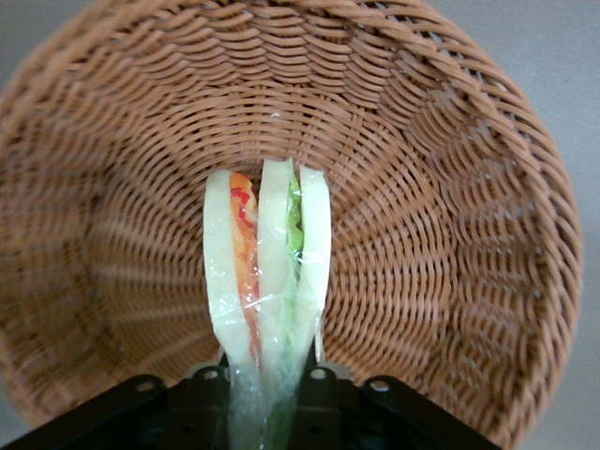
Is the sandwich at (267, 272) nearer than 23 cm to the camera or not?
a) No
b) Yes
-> b
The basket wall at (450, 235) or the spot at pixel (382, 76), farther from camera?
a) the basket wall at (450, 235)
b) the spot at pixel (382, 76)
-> a
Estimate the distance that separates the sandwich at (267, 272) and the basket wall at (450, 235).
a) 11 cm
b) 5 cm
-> a
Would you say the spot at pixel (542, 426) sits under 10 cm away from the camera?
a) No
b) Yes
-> a
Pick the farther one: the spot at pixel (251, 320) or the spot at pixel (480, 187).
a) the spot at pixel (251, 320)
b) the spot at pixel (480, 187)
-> b
